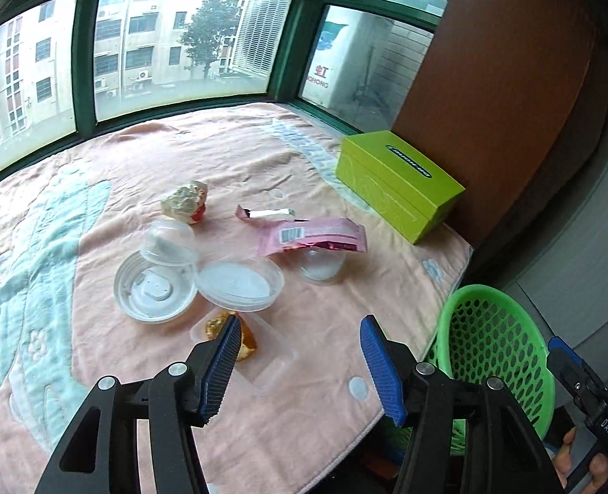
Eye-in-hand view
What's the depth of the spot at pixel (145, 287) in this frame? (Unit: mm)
230mm.
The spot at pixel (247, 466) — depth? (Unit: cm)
14.9cm.
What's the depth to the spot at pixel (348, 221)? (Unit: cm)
31.5cm.
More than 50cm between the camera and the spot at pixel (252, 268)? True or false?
False.
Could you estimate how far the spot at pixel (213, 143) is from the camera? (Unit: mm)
467mm.
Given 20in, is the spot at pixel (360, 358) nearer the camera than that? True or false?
True.
